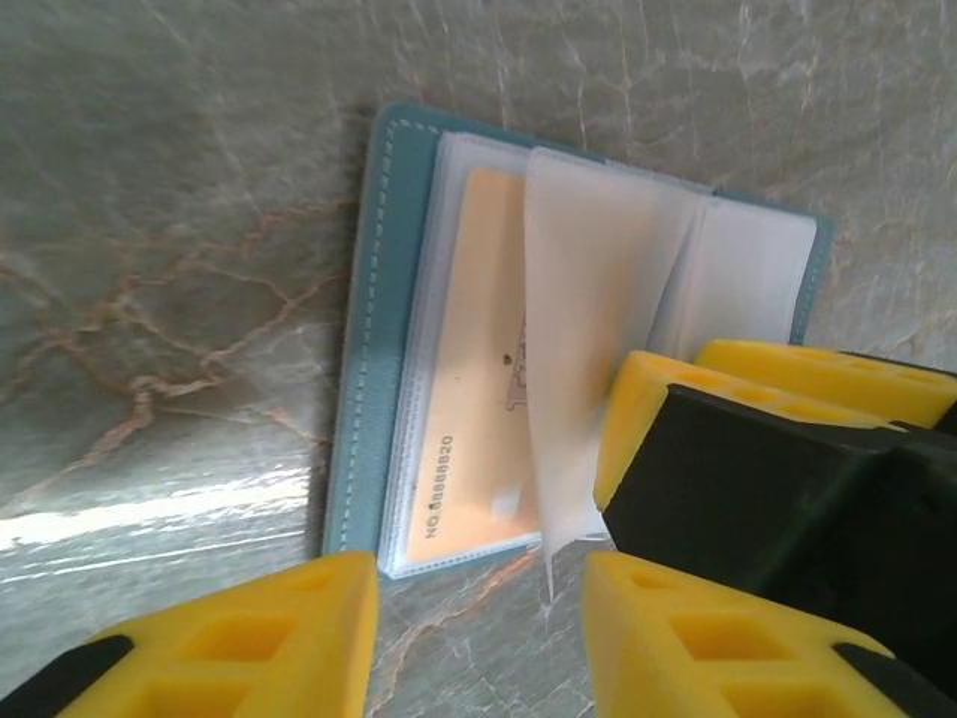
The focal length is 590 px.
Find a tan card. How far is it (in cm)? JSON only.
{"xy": [473, 501], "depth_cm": 13.8}
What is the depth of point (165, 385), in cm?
10.6
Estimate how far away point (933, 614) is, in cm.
8.3
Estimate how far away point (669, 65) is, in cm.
14.4
